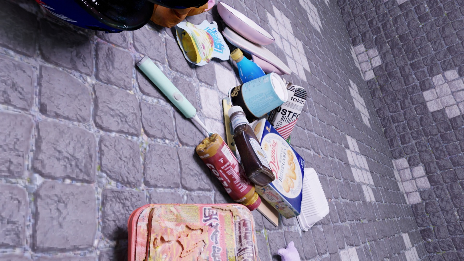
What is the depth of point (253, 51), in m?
0.944
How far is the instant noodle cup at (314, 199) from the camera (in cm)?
94.6
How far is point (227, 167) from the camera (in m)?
0.645
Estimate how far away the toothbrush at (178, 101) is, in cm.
65.1
